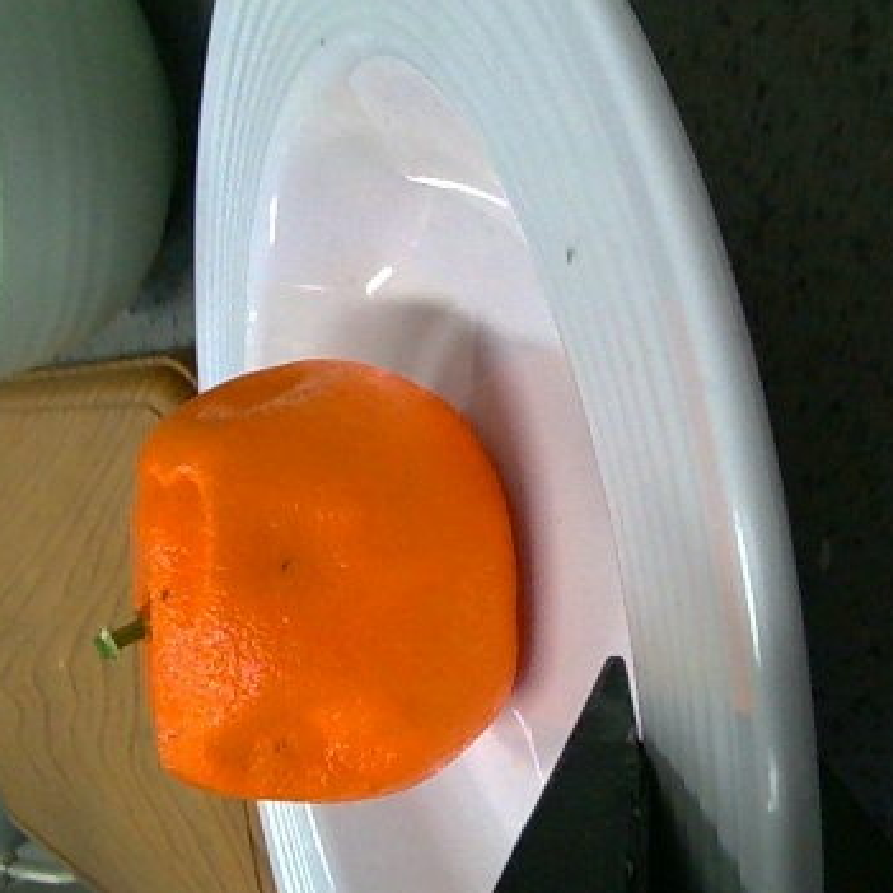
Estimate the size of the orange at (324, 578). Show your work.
Physical size ~ 6.6 cm
Endpoints: (317, 359), (333, 799)
Size in the image = sqrt((333 - 317)**2 + (799 - 359)**2) = 440 px
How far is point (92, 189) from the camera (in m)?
0.241
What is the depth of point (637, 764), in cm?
8.5
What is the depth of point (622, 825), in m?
0.077
